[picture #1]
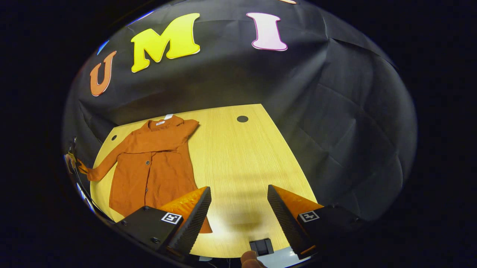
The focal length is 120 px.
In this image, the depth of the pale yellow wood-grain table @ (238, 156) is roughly 42.5 centimetres.
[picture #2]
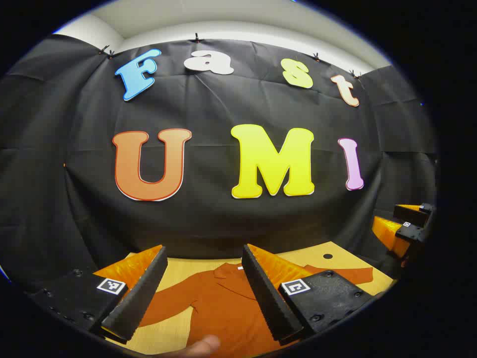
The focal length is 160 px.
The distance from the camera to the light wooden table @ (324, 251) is 66.1 centimetres.
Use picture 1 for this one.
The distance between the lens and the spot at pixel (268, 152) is 43.5 centimetres.
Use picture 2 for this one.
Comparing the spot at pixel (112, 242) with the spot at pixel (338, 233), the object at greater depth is the spot at pixel (338, 233).
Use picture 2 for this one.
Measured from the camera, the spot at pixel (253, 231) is 60.7 centimetres away.
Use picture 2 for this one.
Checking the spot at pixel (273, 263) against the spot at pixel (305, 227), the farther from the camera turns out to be the spot at pixel (305, 227).
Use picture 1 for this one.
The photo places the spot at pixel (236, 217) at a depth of 26.0 centimetres.
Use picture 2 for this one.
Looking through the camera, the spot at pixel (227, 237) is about 59.3 centimetres away.
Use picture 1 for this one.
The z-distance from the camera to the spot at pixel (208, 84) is 52.1 centimetres.
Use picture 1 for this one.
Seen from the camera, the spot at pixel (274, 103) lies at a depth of 69.2 centimetres.
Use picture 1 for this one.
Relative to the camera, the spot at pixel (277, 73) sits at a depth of 53.3 centimetres.
